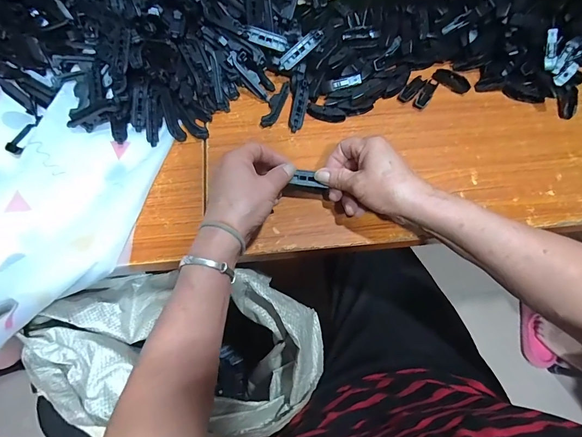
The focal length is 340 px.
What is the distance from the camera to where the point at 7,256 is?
1.241ft

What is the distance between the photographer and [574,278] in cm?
27.6

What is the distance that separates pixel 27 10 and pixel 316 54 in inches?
16.65

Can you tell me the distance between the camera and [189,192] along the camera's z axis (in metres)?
0.42

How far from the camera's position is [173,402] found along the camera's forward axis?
25.7 cm

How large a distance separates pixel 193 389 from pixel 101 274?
0.19 metres

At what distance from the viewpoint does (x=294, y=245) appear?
1.293 feet

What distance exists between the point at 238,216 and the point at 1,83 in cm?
38.6

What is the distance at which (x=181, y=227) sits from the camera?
0.41m

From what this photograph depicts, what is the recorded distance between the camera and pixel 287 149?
1.450 ft

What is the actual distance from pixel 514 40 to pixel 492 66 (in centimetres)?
3.6

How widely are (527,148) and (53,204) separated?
59.0 cm

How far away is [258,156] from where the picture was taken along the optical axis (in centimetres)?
37.2

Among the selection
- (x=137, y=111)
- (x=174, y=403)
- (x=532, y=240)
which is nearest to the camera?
(x=174, y=403)

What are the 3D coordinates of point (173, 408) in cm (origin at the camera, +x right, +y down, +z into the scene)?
(-8.9, 14.4, 25.6)

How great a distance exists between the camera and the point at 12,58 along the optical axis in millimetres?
456

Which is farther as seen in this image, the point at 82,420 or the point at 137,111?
the point at 137,111

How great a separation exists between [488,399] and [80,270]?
1.595 ft

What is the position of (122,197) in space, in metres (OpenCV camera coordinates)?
(-0.208, -0.026, 0.418)

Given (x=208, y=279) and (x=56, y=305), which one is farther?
(x=56, y=305)

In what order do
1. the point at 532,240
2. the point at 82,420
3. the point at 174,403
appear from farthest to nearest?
the point at 82,420, the point at 532,240, the point at 174,403

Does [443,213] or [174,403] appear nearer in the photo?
[174,403]

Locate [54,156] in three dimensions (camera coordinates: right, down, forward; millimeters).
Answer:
(-290, -76, 415)
